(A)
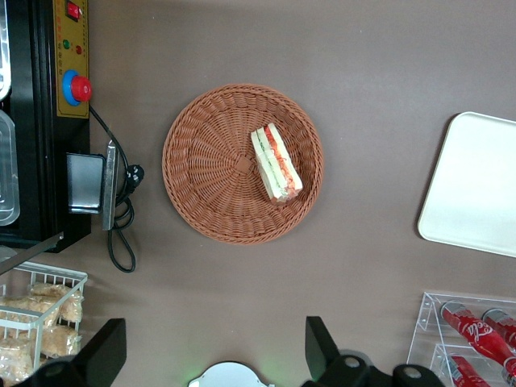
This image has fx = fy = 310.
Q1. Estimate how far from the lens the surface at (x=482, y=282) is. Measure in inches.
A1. ~26.6 inches

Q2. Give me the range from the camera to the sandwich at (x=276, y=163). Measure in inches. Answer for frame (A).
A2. ~20.7 inches

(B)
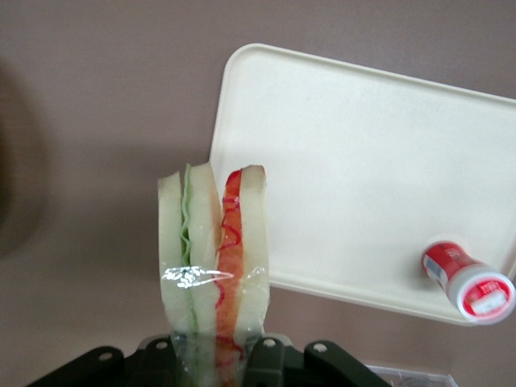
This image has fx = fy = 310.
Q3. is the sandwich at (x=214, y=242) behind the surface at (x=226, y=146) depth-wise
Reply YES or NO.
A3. NO

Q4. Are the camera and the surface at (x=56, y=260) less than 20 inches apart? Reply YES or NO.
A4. YES

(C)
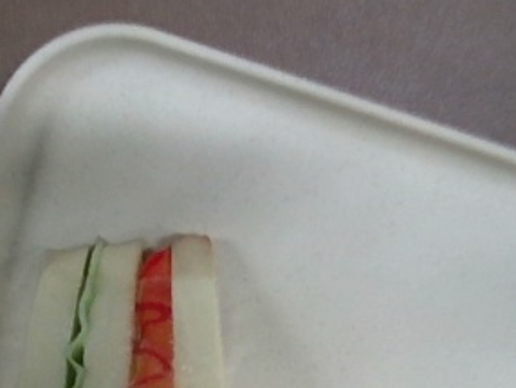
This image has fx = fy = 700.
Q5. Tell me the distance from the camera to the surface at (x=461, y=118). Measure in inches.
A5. ~7.9 inches

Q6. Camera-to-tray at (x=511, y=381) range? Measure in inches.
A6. ~8.2 inches

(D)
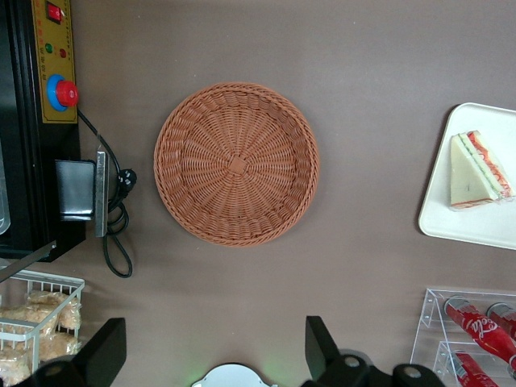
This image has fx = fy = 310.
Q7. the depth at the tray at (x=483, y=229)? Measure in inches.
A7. ~25.1 inches

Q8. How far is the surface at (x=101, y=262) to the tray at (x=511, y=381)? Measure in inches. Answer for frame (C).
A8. ~5.0 inches

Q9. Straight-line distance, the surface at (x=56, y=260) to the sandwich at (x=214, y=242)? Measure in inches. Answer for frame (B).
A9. ~14.3 inches

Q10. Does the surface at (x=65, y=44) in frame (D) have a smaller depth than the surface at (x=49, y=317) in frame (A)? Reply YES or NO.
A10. YES

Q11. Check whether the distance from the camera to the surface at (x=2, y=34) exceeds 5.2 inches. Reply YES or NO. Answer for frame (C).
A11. YES

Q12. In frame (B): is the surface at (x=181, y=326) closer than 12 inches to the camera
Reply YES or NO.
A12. YES

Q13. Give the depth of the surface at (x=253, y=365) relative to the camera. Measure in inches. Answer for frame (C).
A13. ~8.0 inches

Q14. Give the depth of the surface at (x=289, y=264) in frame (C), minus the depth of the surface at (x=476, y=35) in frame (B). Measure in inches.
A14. -4.5 inches

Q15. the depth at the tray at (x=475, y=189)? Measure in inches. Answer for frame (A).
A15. ~24.9 inches

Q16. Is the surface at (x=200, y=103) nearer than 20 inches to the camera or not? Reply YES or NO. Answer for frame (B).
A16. YES

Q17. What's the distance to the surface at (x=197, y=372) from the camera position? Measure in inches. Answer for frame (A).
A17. ~28.0 inches

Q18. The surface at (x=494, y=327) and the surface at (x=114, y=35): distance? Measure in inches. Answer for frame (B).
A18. ~22.5 inches

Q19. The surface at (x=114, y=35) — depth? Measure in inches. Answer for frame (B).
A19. ~13.1 inches

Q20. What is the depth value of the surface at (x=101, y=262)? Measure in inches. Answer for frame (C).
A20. ~7.5 inches

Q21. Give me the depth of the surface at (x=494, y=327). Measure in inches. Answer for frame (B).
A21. ~15.7 inches

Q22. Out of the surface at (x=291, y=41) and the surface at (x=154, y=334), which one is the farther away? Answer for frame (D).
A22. The surface at (x=154, y=334)

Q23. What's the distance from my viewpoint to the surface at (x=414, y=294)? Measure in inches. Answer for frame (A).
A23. ~26.7 inches

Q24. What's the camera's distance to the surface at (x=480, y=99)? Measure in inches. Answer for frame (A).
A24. ~23.5 inches

